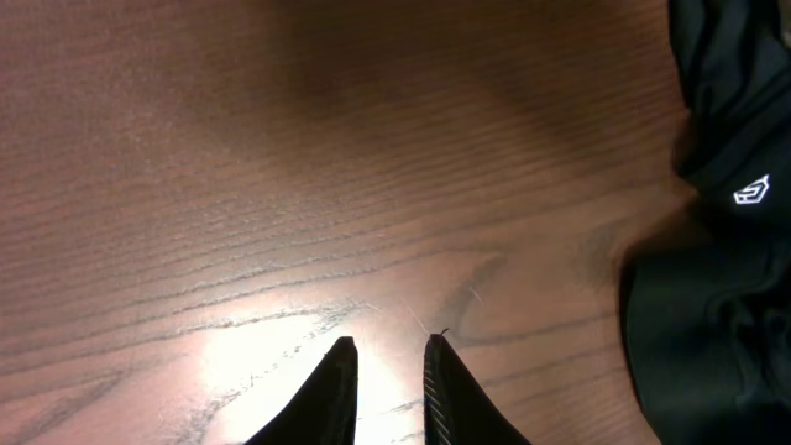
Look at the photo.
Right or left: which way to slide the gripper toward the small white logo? right
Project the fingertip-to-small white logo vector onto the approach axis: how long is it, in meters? 0.132
